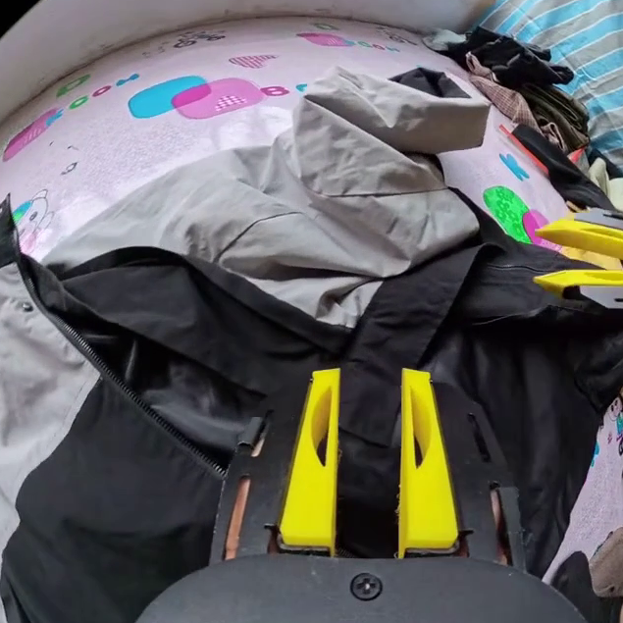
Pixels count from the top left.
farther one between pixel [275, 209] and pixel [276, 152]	pixel [276, 152]
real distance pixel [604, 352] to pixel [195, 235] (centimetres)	62.4
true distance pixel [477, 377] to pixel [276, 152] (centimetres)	36.4
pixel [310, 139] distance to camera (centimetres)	24.7
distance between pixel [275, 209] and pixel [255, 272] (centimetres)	6.6
